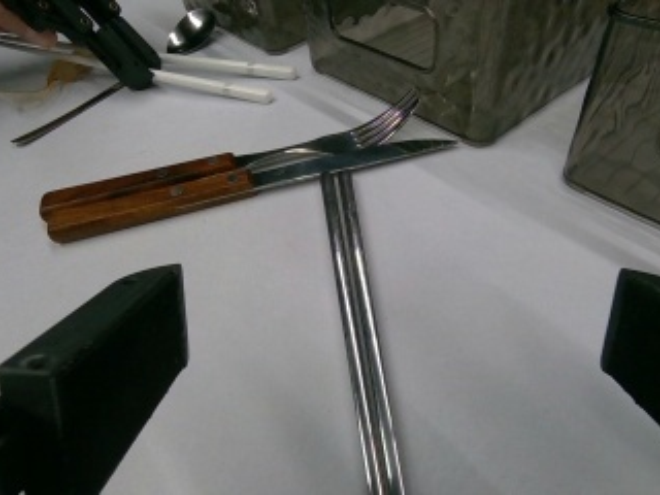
**Can you tell me which is farther away, point (349, 100) or point (628, 256)?**
point (349, 100)

**Say the depth of point (312, 368). (Unit: cm) Number only.**
16

**Give the depth of point (405, 374) relative to the camera. (Unit: cm) Number only.**
15

**In the actual world, point (349, 100) is how far from point (442, 89), in cm? Number only.**
7

**Depth of point (209, 81) from the viewer, in cm? Number only.**
31

**What depth does the camera see point (52, 248) at, in cm? Number only.**
22

**What is the depth value of point (442, 89), in cm? Number only.**
23

